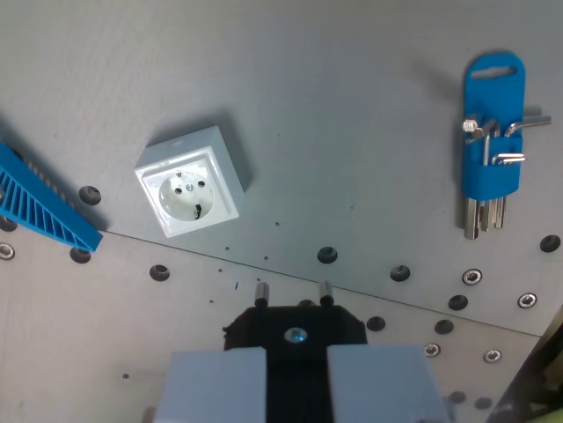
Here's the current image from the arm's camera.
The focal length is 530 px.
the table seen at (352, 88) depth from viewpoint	16.0 inches.
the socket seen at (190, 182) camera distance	16.0 inches.
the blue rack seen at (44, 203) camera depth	16.3 inches.
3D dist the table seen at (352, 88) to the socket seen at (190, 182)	5.6 inches.
